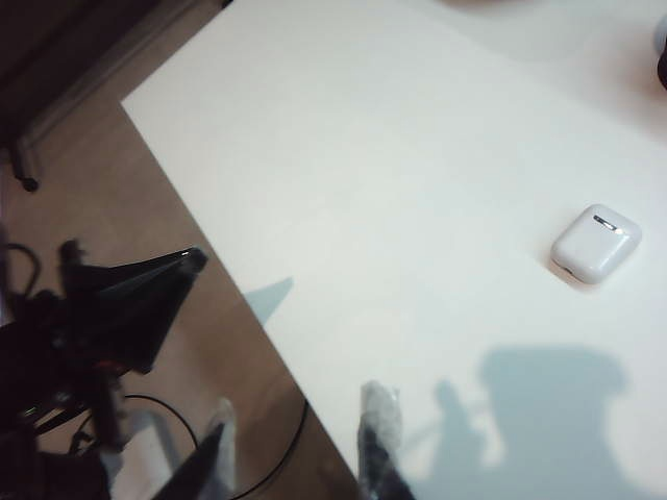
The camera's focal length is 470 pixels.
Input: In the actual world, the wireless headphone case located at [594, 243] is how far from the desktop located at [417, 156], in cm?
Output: My estimate is 18.3 cm.
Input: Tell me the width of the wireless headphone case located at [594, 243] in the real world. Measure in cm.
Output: Close to 5.6 cm.
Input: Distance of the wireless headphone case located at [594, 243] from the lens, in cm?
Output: Approximately 33.9 cm.
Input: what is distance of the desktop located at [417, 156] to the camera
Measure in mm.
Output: Its depth is about 462 mm.
